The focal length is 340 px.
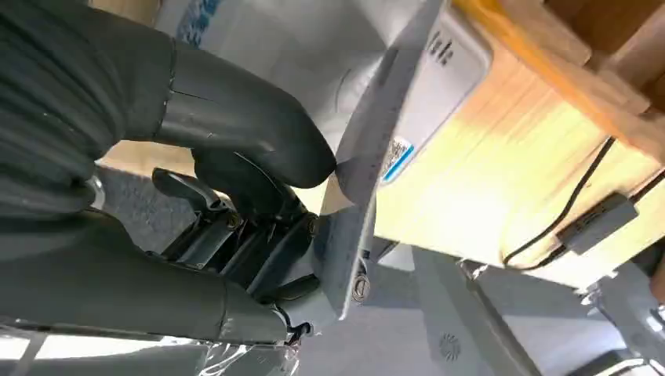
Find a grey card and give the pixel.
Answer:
(367, 164)

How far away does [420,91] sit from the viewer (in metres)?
0.151

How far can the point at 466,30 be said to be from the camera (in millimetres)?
139
